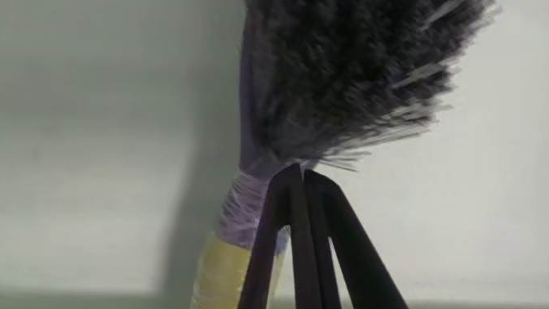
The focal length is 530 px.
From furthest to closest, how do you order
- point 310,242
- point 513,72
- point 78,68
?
1. point 513,72
2. point 78,68
3. point 310,242

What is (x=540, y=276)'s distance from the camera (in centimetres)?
23.4

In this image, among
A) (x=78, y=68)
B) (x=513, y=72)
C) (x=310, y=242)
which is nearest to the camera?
(x=310, y=242)

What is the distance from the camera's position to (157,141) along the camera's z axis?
0.653 ft

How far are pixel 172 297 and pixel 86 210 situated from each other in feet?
0.162

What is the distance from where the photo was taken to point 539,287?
23.5cm

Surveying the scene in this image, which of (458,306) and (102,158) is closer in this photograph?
(102,158)

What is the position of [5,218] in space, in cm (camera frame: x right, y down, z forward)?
(-10.3, 2.4, 19.6)

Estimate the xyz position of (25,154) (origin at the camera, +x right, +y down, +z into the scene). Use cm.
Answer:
(-9.3, 0.0, 19.3)

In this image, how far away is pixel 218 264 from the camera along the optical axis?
6.65 inches

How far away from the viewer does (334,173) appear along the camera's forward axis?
21.2cm

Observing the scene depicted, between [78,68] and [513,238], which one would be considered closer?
[78,68]

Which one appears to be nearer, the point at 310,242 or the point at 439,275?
the point at 310,242

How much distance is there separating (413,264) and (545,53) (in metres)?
0.099

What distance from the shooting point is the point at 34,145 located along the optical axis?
193 millimetres

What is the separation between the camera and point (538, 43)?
21.4cm

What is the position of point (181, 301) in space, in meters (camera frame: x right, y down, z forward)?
(-0.038, 0.060, 0.211)

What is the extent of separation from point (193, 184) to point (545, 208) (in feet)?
0.494

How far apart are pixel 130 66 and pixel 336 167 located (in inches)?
3.44

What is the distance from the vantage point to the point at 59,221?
7.83 inches

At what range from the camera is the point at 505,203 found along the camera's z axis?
225mm

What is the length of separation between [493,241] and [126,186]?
0.156 meters

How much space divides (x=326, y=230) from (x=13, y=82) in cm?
13.7
